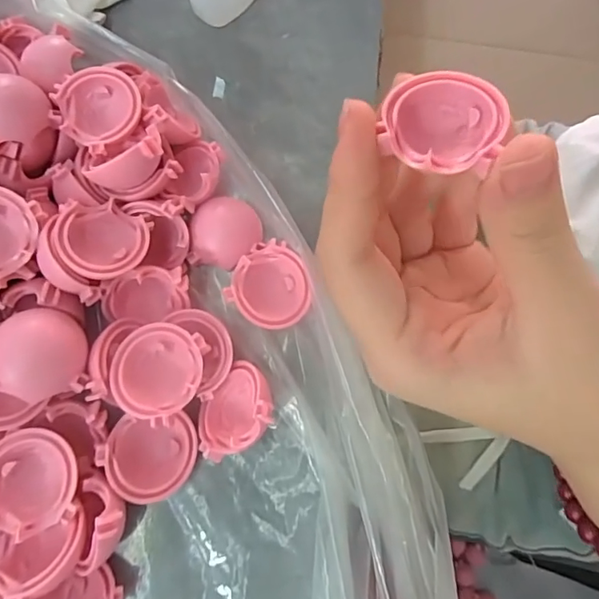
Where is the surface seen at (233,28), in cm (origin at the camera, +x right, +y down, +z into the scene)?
(-3.1, -12.7, 21.2)

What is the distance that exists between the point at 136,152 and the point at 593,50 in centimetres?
140.0

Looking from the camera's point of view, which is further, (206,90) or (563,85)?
(563,85)

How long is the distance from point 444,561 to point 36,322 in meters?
0.149

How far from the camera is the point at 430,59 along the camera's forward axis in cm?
115.3

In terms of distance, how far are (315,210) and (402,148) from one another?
0.280 feet

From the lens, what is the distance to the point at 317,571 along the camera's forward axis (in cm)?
16.8

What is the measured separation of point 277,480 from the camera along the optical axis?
183 millimetres

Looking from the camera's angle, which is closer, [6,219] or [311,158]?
[6,219]

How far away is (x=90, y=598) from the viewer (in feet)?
0.555

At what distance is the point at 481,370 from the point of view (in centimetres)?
14.0

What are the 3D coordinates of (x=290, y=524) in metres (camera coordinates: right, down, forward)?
(-0.004, 0.074, 0.181)

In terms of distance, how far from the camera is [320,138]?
0.673 ft

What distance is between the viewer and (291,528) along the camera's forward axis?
0.592ft

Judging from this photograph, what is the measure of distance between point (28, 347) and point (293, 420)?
0.091 metres

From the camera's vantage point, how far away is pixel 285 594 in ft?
0.584

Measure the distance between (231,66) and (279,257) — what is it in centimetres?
9.7

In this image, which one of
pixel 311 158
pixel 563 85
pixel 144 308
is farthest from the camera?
pixel 563 85

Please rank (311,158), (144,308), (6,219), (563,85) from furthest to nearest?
(563,85), (311,158), (144,308), (6,219)

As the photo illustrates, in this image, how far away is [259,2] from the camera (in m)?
0.215

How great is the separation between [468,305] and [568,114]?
1.381 metres

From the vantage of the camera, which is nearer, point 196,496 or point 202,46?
point 196,496

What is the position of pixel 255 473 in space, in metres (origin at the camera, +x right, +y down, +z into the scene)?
(-0.016, 0.059, 0.184)
